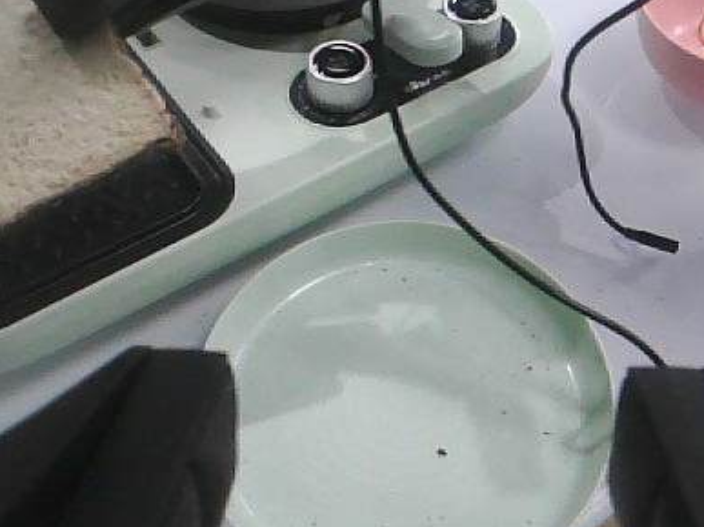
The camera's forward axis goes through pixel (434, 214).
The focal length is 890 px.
Operator: Tell me the x, y and z of the silver knob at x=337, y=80 as seen from the camera, in centimetres, with x right, y down, z forward.
Robot: (-4.7, -6.5, 43.1)
